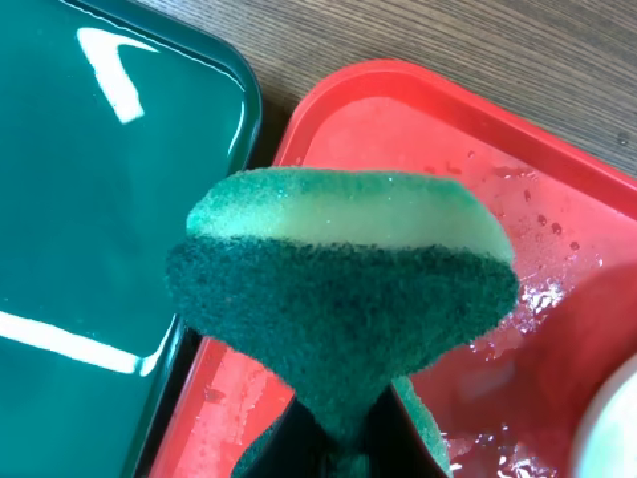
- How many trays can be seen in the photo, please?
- Two trays.
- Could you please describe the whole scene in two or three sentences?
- A sponge with a dark green scrubbing side and a paler side is pinched in a dark gripper, above a wet red tray. A glossy green tray lies to the left, and both trays rest on a surface with a wood-grain look. Part of a pale, rounded object shows at the right edge.
- For this image, is the camera closer to the spot at pixel (385, 63) or not, when compared with the green sponge at (341, 292)? Reply YES or NO.
- NO
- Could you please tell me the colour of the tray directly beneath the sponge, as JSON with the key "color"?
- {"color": "red"}
